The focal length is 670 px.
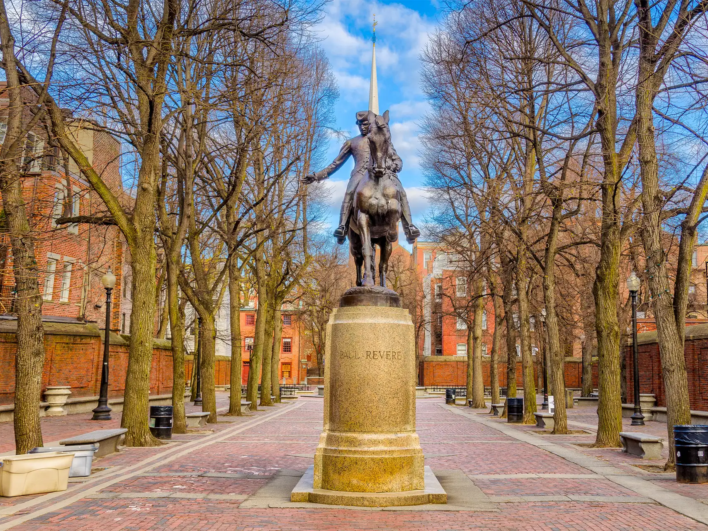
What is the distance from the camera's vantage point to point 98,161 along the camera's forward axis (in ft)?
119

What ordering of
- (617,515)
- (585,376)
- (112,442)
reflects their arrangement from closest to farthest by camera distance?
(617,515), (112,442), (585,376)

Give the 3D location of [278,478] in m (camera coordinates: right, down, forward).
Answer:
(-1.15, 3.26, 10.30)

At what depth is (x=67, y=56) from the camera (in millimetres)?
13867

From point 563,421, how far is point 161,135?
13.1m

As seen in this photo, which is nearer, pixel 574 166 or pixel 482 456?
pixel 482 456

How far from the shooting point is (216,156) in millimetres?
19022

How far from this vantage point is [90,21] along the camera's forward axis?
14.2 m

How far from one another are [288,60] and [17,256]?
39.6 feet

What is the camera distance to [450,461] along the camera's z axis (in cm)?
1312

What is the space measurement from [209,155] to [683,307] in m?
12.6

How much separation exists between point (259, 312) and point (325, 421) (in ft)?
63.5

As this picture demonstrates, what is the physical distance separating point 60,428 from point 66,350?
7629 millimetres

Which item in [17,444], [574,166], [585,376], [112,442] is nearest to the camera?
[17,444]

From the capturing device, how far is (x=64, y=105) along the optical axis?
13.6 metres

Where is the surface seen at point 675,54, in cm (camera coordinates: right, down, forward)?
(467, -307, 967)

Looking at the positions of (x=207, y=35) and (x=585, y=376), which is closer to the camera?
(x=207, y=35)

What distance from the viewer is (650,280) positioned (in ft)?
39.6

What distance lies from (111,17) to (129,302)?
3388cm

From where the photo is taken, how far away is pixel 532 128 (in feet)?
52.2

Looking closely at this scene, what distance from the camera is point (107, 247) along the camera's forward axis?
36.0 meters

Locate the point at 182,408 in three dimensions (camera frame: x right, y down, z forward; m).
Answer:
(-4.61, 3.86, 18.21)

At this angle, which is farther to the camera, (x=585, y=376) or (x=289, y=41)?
(x=585, y=376)
